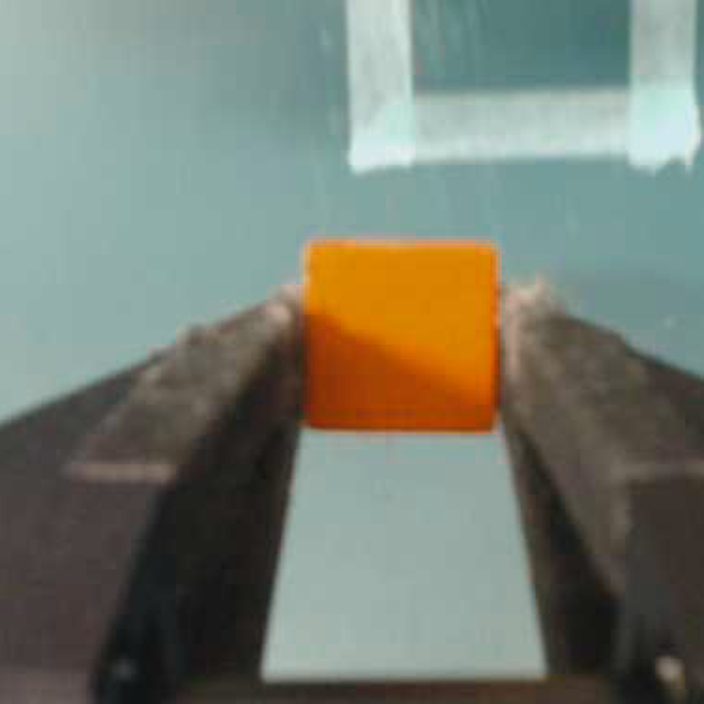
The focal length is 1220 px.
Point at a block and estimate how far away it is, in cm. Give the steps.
Location: (401, 332)
Opposite edges: (400, 242), (400, 431)
Apparent size = 431 - 242 = 189 px
True size ~ 2.4 cm
Distance from the camera = focal length * true size / apparent size = 1220 * 2.4 / 189 = 15.5 cm
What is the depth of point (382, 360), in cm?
15.1
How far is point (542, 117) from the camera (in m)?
0.231
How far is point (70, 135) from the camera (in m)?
0.233
